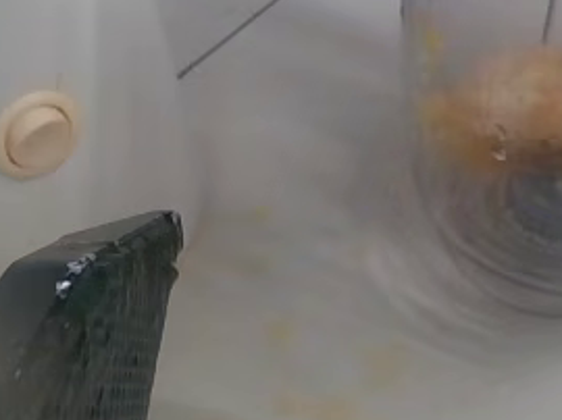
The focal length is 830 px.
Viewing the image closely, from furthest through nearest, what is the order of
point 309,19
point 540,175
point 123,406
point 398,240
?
1. point 309,19
2. point 398,240
3. point 540,175
4. point 123,406

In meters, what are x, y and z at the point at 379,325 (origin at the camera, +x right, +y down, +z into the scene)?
(0.031, 0.035, 0.252)

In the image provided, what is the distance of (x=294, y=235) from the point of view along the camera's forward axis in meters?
0.279

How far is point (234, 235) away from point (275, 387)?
0.199 ft

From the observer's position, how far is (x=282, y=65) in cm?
34.3

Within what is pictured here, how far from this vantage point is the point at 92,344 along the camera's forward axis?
0.075 metres

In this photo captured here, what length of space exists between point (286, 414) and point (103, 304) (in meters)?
0.162

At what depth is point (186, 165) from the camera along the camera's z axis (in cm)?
25.9

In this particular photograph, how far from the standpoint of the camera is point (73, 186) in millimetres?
215

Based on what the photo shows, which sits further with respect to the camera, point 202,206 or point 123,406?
point 202,206

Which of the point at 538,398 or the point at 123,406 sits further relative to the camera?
the point at 538,398

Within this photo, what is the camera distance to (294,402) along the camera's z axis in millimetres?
235

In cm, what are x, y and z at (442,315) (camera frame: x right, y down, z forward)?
(5.0, 3.3, 25.4)

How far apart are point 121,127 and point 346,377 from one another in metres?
0.094

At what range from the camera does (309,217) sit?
28.5cm

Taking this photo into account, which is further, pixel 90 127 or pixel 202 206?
pixel 202 206

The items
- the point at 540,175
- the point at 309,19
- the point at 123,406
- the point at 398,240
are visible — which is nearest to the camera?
the point at 123,406

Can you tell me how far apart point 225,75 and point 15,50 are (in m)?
0.158

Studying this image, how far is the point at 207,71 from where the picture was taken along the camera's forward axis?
0.341 m

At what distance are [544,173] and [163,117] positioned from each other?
10.9cm

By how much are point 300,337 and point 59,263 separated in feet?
0.590

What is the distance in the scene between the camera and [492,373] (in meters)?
0.238

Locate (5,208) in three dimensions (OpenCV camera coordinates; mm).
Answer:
(-65, -1, 206)
